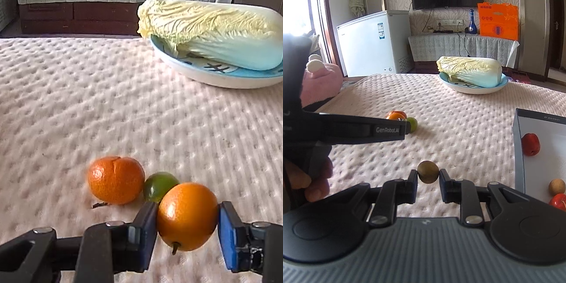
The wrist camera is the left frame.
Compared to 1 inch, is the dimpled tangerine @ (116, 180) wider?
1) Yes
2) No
1) Yes

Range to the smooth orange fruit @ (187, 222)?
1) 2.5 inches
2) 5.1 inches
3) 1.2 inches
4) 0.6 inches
2) 5.1 inches

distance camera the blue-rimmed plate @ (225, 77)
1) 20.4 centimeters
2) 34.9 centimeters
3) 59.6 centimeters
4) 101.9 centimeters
2) 34.9 centimeters

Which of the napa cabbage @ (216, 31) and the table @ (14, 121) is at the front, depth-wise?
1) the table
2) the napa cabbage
1) the table

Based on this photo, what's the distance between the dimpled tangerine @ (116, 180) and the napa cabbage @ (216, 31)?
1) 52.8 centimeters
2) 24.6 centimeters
2) 24.6 centimeters

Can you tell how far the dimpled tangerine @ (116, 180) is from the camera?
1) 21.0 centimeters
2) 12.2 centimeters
1) 21.0 centimeters

